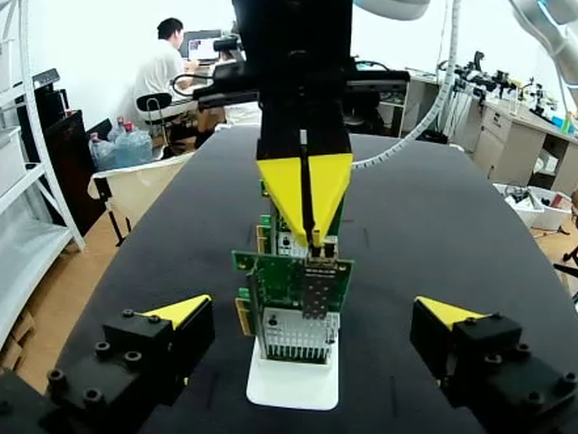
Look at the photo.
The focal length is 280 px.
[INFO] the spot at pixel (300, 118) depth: 14.4 centimetres
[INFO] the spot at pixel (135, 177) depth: 79.1 centimetres
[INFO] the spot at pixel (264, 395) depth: 20.6 centimetres
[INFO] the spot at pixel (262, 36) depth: 13.8 centimetres
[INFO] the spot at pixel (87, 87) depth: 162.2 centimetres
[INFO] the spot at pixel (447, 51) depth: 221.7 centimetres
